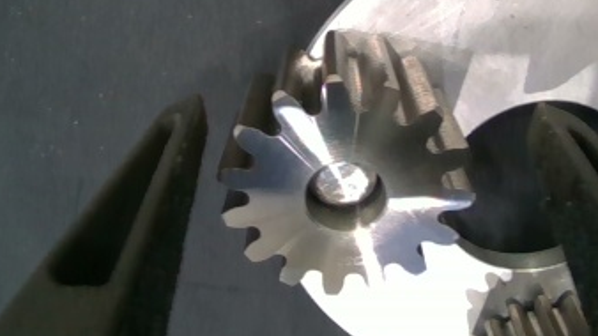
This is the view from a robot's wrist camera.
Query: Depth reading at the larger gear at pixel 347,184? Answer in inches. Return JSON.
Result: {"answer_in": 4.8}
Query: Distance of point 471,167 from the lens? Answer in inches. Return JSON.
Result: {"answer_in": 5.8}
Query: between point 96,312 and point 315,89 which is further from camera
Return JSON.
Result: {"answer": "point 315,89"}
